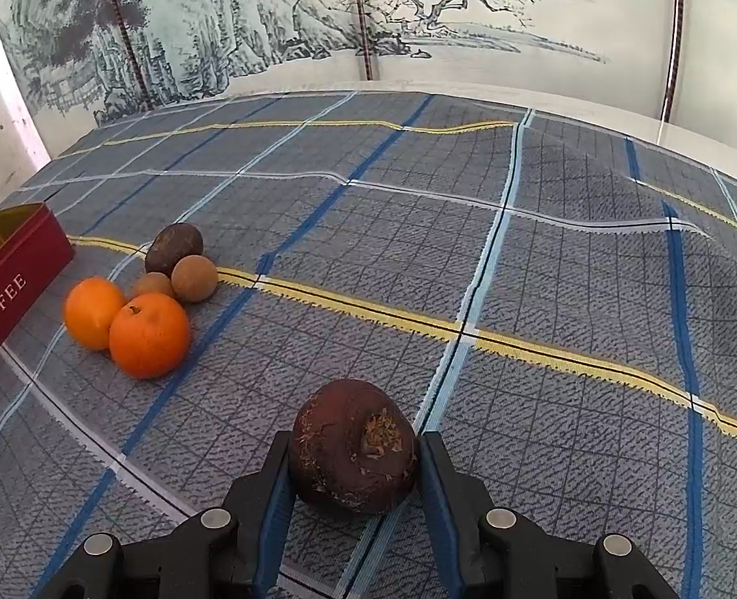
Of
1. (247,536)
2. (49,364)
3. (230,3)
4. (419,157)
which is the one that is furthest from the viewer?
(230,3)

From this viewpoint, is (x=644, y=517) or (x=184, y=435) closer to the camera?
(x=644, y=517)

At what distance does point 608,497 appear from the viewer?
0.338 feet

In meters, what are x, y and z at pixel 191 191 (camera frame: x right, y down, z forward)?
(-0.141, -0.089, 0.293)

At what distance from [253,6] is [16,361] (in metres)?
0.666

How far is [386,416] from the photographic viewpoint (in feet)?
0.350

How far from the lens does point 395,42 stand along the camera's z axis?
0.556 m

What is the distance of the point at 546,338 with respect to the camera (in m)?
0.154

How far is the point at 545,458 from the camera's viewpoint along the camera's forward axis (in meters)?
0.117

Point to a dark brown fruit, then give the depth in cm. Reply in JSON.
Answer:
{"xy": [352, 455], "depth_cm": 9.8}

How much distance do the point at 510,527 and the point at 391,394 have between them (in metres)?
0.077

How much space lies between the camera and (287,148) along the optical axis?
12.91 inches

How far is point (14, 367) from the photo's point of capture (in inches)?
6.81

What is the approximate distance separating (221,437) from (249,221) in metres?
0.147

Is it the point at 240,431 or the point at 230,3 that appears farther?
the point at 230,3

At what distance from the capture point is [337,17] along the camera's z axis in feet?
1.786

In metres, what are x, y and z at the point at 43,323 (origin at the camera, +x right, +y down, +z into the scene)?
(-0.213, 0.010, 0.199)

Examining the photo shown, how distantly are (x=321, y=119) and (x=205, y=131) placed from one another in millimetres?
148

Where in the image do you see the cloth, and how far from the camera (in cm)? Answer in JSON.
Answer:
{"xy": [582, 262], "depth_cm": 18.7}
